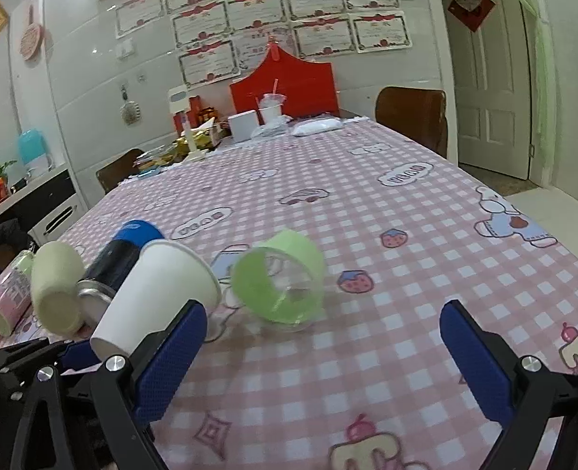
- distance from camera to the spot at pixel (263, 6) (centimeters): 101.1
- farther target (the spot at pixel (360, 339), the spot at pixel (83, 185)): spot at pixel (83, 185)
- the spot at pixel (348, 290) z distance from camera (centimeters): 22.0
